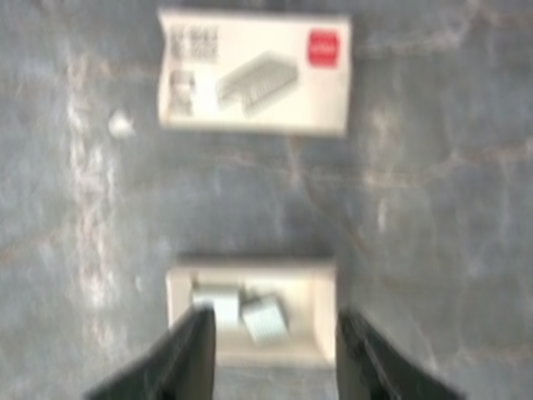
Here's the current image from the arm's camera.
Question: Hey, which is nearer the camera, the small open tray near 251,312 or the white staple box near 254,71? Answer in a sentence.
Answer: Pretty sure it's the white staple box.

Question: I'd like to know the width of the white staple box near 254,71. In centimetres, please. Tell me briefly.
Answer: Looks like 3.0 cm.

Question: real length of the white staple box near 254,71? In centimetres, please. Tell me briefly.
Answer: Approximately 5.2 cm.

